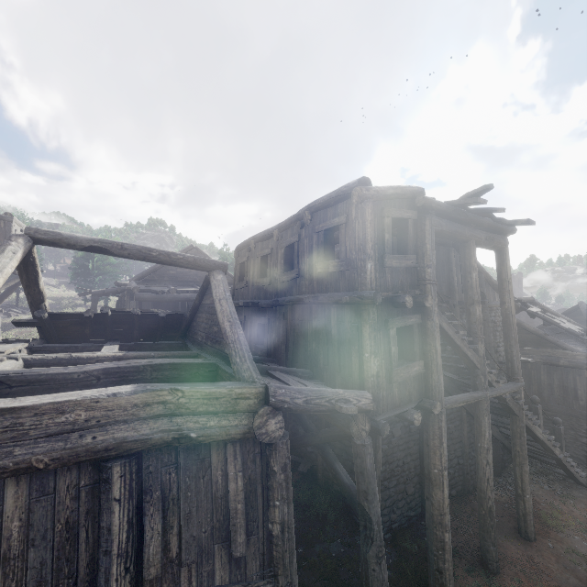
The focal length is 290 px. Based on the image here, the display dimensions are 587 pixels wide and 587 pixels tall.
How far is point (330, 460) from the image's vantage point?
7.94m

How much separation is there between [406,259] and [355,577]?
28.7 feet

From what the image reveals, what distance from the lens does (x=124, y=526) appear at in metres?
3.82

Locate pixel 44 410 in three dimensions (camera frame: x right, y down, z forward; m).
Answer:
(-3.08, 1.45, 3.63)

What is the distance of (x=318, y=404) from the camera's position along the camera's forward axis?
17.6ft

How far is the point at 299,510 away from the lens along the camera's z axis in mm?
9617

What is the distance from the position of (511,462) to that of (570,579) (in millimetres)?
6088

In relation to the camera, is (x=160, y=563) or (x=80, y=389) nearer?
(x=160, y=563)

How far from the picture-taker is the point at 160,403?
427 cm

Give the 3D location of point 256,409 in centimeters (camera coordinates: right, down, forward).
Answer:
(-62, 193, 488)

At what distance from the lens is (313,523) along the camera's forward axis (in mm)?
9656

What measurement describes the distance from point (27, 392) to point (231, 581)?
4714mm

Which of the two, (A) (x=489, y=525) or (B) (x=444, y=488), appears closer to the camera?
(B) (x=444, y=488)

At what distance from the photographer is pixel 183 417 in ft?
14.3

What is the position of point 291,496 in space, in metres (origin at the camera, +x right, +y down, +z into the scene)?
(-0.04, 3.47, 5.02)

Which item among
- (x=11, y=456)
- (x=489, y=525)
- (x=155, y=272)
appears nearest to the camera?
(x=11, y=456)

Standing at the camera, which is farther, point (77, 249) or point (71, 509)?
point (77, 249)

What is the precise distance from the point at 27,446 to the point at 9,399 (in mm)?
686

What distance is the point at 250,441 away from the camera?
15.8 ft

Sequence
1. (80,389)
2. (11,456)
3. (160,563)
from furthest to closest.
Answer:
1. (80,389)
2. (160,563)
3. (11,456)

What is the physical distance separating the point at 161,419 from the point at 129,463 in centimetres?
63

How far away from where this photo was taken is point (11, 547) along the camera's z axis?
3.38m

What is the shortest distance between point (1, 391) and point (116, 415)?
9.52ft
